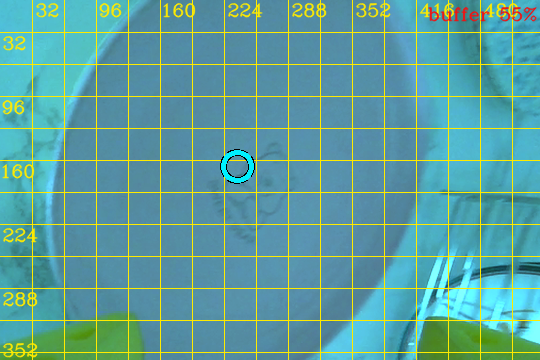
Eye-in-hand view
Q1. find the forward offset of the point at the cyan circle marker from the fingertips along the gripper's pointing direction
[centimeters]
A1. About 10.4 cm.

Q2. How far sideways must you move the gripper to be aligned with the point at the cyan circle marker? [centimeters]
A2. 2.1 cm to the left.

